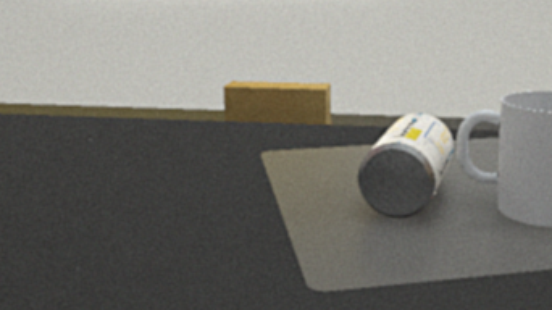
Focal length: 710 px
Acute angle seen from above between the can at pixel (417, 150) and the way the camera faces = 21 deg
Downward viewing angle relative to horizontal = 16 deg
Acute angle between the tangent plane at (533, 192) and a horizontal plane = 89 deg
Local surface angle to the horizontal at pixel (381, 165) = 90 deg
